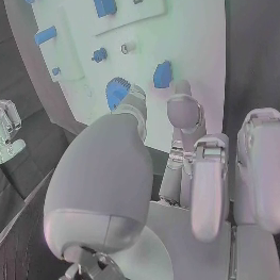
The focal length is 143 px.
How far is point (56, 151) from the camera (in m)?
1.214
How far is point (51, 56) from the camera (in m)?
0.253
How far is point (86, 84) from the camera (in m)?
0.259
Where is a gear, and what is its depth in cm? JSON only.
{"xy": [117, 91], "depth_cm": 19.5}
